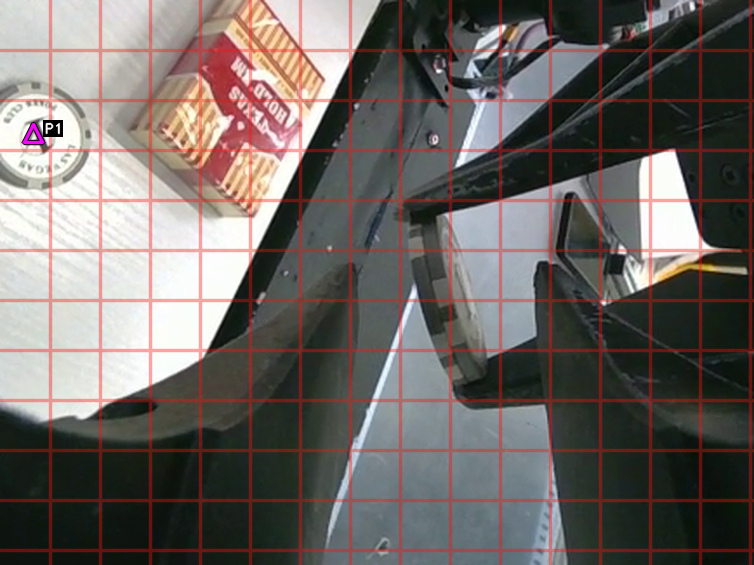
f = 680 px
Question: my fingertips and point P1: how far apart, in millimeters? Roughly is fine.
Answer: 188

